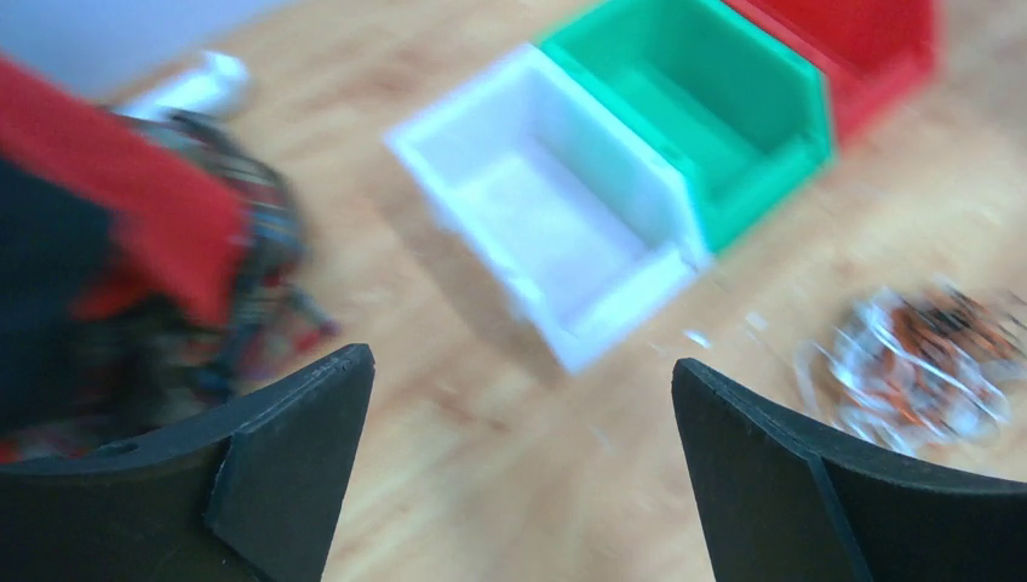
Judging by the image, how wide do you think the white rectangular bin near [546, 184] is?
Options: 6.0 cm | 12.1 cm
12.1 cm
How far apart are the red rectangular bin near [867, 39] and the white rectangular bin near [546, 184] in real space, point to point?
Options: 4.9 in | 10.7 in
10.7 in
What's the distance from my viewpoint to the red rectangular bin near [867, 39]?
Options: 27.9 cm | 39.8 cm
39.8 cm
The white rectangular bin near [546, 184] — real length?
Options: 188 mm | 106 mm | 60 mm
188 mm
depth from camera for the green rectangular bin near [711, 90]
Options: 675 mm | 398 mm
398 mm
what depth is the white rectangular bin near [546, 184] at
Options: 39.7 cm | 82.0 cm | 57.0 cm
39.7 cm
